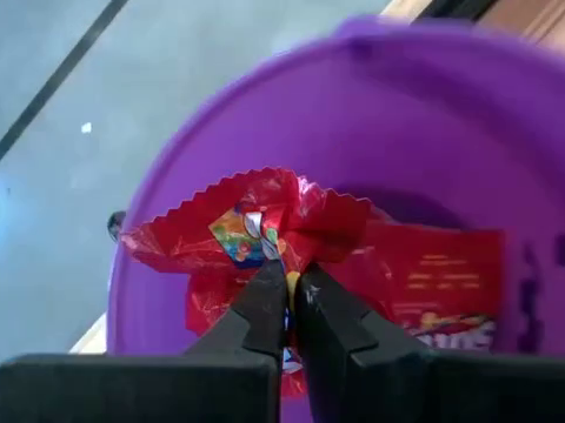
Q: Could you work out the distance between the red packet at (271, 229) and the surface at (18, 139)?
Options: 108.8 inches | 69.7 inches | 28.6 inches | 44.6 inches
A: 69.7 inches
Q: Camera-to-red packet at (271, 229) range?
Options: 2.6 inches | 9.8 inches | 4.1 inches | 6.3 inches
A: 4.1 inches
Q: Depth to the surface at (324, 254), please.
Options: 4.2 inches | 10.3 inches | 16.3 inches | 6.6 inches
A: 4.2 inches
